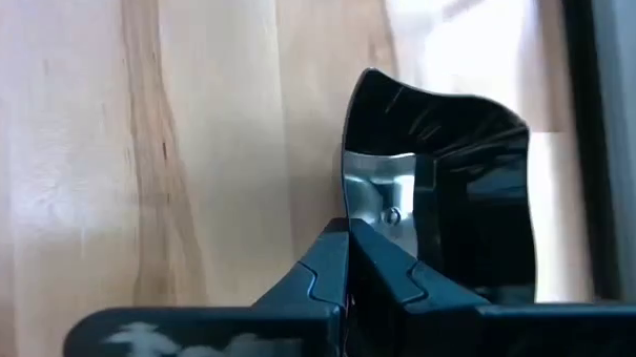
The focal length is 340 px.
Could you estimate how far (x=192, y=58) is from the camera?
0.125 m

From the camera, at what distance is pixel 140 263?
0.114 m

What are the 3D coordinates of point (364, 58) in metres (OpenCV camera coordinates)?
(0.021, -0.054, 0.152)

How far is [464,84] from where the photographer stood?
0.568ft

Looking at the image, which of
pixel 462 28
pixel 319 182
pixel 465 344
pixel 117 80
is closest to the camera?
pixel 465 344

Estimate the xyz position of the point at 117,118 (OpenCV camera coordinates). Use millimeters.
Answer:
(-67, -20, 115)

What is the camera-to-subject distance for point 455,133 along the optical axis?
0.130 m

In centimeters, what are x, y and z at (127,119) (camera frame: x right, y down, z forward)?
(-6.4, -2.0, 11.6)

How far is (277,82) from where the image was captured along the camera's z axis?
0.137m

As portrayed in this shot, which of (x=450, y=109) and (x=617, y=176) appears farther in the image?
(x=617, y=176)

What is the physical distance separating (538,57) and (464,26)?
0.187ft

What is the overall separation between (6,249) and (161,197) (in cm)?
4.4

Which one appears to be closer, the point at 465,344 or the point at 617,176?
the point at 465,344

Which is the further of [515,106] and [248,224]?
[515,106]

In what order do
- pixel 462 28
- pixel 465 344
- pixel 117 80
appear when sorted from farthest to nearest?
pixel 462 28
pixel 117 80
pixel 465 344

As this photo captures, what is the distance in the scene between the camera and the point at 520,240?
0.129m

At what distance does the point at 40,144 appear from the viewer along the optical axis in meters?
0.106

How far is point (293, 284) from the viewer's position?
65 mm

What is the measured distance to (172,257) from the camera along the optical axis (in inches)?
4.64

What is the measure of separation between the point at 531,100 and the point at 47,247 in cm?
23.1

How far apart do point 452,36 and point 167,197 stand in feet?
0.506

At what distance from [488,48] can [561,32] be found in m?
0.065

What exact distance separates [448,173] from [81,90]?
0.444 ft
